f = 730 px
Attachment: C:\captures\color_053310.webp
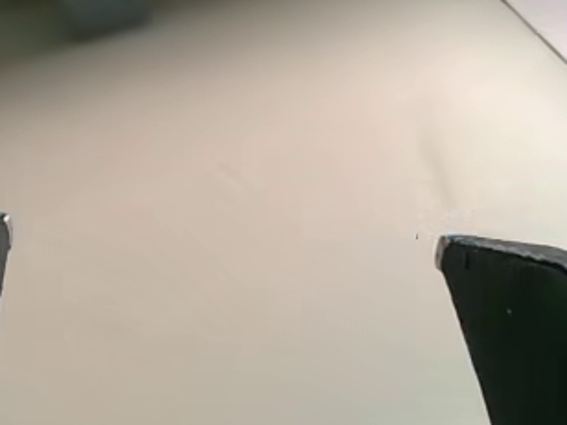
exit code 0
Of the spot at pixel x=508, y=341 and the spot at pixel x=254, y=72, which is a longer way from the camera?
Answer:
The spot at pixel x=254, y=72.
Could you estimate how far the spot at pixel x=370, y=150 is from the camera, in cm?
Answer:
Approx. 29.9 cm.
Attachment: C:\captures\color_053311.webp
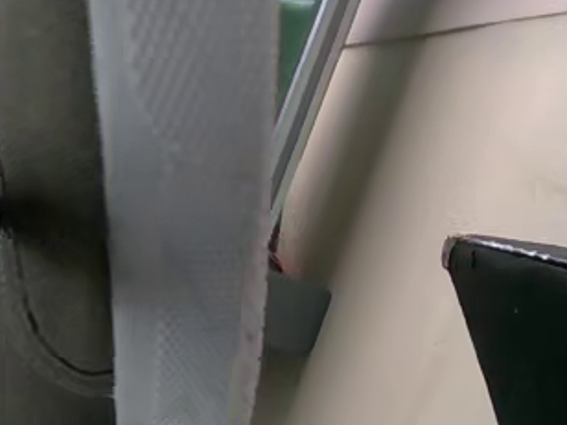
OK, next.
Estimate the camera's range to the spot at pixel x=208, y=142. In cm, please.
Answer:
Approx. 7.7 cm.
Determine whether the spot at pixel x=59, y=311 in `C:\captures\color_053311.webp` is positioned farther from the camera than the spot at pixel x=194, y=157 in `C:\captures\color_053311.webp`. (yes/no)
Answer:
Yes.
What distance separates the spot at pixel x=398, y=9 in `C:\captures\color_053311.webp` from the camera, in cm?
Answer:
Approx. 45.9 cm.
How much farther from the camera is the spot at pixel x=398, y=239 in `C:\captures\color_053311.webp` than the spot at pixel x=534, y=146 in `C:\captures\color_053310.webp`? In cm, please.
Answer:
8.4 cm.
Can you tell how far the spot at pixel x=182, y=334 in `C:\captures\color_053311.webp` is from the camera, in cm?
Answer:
Approx. 8.8 cm.
